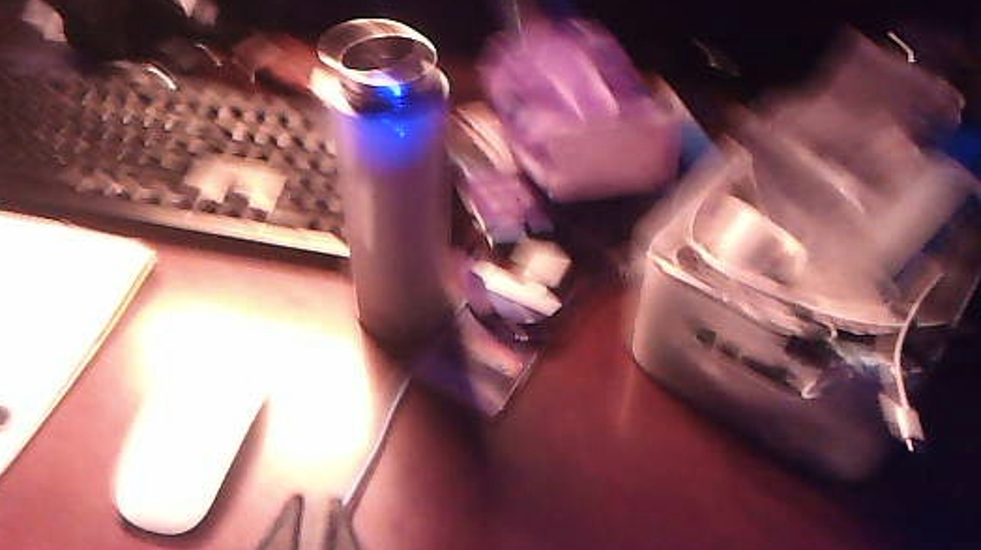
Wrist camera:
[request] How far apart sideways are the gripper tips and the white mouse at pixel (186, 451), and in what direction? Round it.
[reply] 5 inches left
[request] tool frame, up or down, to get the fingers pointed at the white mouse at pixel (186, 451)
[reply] down
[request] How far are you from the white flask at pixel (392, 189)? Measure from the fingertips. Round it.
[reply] 15 inches
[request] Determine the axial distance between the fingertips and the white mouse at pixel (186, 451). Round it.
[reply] 11 inches
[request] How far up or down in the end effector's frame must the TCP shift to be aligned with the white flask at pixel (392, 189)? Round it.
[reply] 6 inches down
